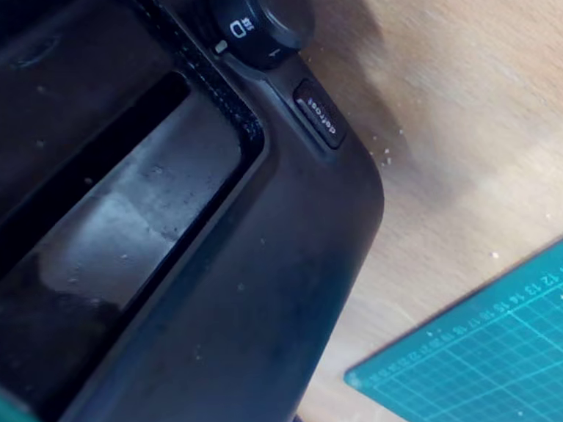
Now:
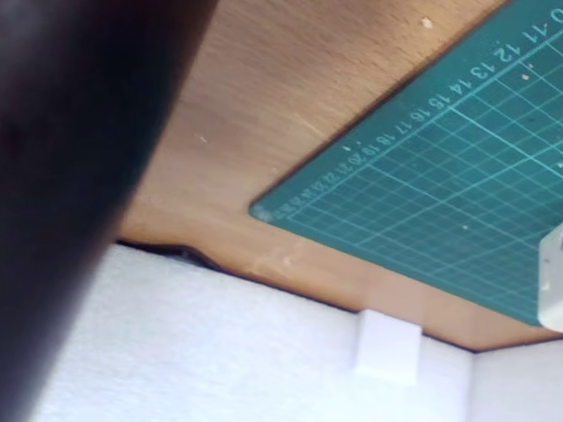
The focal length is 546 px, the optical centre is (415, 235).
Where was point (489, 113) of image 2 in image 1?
[538, 319]
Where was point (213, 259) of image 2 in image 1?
[303, 420]
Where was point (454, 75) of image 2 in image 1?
[513, 290]
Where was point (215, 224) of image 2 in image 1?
[313, 386]
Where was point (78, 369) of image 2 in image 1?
out of view
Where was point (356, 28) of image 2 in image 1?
[447, 254]
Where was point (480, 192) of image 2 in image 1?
[532, 382]
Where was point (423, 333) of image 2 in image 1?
out of view
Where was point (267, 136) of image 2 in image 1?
[373, 319]
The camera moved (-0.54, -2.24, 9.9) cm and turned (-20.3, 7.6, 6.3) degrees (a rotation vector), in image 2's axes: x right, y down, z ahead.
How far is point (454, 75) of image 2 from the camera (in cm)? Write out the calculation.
Same point in image 1: (513, 290)
Lens distortion: small
With the camera's turn undone = (513, 290) rotated by (20.3, -7.6, -6.3) degrees = (435, 87)
Disparity in x = 435 - 454 = -19 px
Pixels from centre = 435 - 415 = 20 px
Depth = (focal length × move right - pixels from centre × move ahead) / disparity = (546 × (-0.54) - 20 × 9.9) / (-19) = (-294.84 - 198) / (-19) = -492.84 / (-19) = 25.9 cm
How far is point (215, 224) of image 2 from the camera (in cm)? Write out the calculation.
Same point in image 1: (313, 386)
Lens distortion: small
With the camera's turn undone = (313, 386) rotated by (20.3, -7.6, -6.3) degrees = (247, 205)
Disparity in x = 247 - 215 = 32 px
Pixels from centre = 247 - 415 = -168 px
Depth = (focal length × move right - pixels from centre × move ahead) / disparity = (546 × (-0.54) - (-168) × 9.9) / 32 = (-294.84 - (-1663.2)) / 32 = 1368.36 / 32 = 42.8 cm
